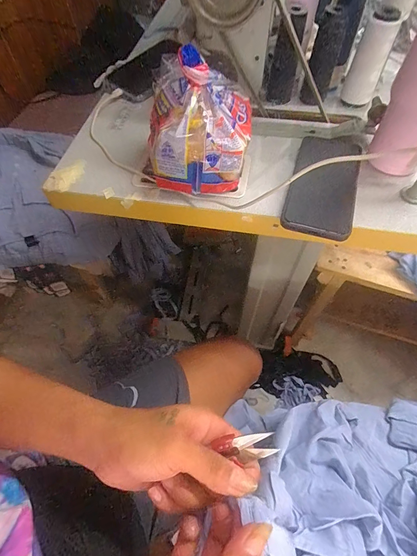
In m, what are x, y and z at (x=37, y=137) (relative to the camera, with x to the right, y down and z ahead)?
(-0.384, -0.316, 0.683)

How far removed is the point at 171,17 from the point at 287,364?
939mm

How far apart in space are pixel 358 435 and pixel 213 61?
0.578m

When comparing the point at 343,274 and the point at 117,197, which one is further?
the point at 343,274

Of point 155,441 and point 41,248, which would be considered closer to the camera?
point 155,441

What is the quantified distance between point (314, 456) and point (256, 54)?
0.561 meters

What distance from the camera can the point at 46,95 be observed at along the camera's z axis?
0.869 metres

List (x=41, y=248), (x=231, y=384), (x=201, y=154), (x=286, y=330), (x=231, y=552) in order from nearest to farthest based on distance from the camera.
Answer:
(x=231, y=552), (x=201, y=154), (x=231, y=384), (x=41, y=248), (x=286, y=330)

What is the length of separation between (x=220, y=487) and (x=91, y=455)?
10.5 centimetres

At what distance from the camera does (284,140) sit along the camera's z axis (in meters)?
0.436

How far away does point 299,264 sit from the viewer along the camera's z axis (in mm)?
584

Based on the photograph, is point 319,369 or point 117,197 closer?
point 117,197

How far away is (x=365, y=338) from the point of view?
3.422 ft

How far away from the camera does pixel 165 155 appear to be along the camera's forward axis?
0.345 meters

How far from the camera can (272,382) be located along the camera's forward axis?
0.960 m

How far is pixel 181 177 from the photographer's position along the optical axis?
1.194 ft

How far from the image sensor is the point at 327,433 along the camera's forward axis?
1.366ft

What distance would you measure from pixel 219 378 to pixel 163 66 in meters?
0.438

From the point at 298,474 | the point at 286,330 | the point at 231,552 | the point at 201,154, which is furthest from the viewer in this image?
the point at 286,330

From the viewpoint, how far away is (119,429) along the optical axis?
0.238 metres

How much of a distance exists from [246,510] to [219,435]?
54mm

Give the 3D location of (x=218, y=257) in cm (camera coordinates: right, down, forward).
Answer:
(3.8, -7.8, 112.8)

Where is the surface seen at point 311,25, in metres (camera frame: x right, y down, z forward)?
(0.155, -0.383, 0.462)
